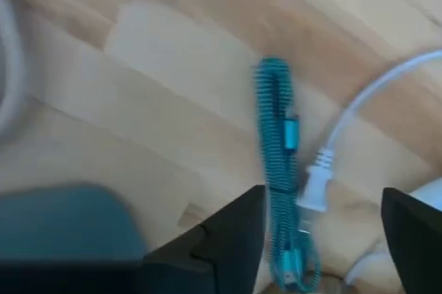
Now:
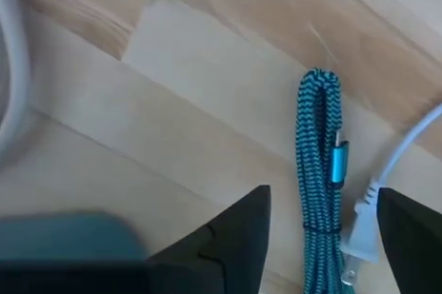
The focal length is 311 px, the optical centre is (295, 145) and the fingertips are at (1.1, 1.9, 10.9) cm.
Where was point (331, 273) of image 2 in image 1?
[293, 226]
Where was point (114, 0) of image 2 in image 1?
out of view
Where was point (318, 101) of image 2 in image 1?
[273, 83]
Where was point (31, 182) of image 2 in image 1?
[29, 159]
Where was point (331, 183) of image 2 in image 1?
[285, 149]
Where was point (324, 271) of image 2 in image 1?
[286, 225]
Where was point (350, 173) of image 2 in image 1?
[301, 141]
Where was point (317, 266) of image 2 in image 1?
[280, 221]
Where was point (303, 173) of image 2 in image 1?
[265, 146]
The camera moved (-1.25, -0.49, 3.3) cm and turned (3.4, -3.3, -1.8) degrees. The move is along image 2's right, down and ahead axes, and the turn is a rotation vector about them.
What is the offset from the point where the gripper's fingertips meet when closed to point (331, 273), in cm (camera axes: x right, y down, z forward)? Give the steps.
Match in image 1: (293, 226)
Lens distortion: small
With the camera's turn undone = (293, 226) rotated by (-3.4, 3.3, 1.8) degrees = (308, 246)
Parallax in y = 246 - 273 = -27 px
Pixels from centre = 246 - 145 = 101 px
Depth = (focal length * move down - pixels from centre * move ahead) / parallax = (311 * (-0.49) - 101 * 3.3) / (-27) = (-152.39 - 333.3) / (-27) = -485.69 / (-27) = 18.0 cm
Right of the camera = (x - centre x) * depth / focal length = (331 - 295) * 18.0 / 311 = 2.1 cm
Down from the camera = (y - centre y) * depth / focal length = (273 - 145) * 18.0 / 311 = 7.4 cm
From the fingertips = (right, down, depth) - fingertips = (2.1, 7.4, 18.0) - (1.1, 1.9, 10.9) = (1.0, 5.5, 7.1) cm
Between the fingers? no
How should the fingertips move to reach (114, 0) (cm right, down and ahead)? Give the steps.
Match in image 1: out of view, so can't triangulate
Depth by eye ≈ 12.9 cm
Right of the camera = (x - centre x) * depth / focal length = (114 - 295) * 12.9 / 311 = -7.5 cm
Down from the camera = (y - centre y) * depth / focal length = (0 - 145) * 12.9 / 311 = -6.0 cm
From the fingertips = (right, down, depth) - fingertips = (-7.5, -6.0, 12.9) - (1.1, 1.9, 10.9) = (-8.6, -7.9, 2.0) cm
Between the fingers? no
